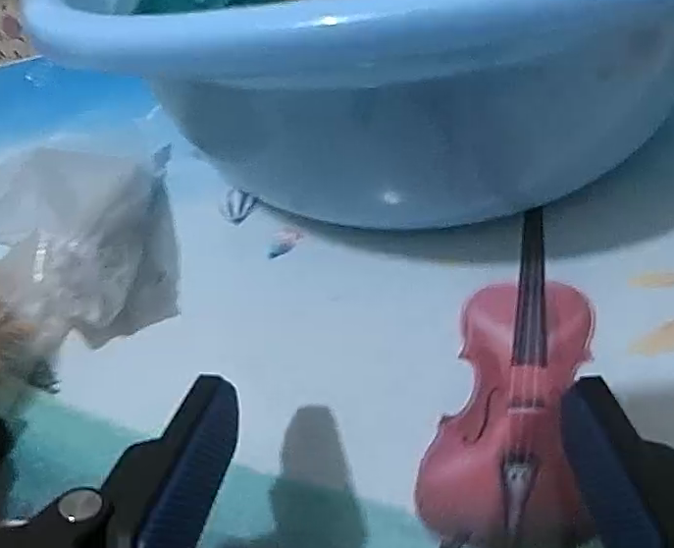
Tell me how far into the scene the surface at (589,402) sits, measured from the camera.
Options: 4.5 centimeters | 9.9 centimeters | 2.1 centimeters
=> 9.9 centimeters
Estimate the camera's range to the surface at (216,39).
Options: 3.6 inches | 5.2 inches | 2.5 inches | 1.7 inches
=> 3.6 inches
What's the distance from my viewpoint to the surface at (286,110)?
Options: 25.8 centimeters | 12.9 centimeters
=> 12.9 centimeters
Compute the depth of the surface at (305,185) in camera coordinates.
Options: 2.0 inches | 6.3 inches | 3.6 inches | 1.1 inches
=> 6.3 inches
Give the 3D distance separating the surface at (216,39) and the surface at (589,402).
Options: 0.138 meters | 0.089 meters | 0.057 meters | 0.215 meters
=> 0.089 meters
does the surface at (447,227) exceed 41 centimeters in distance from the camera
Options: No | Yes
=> No
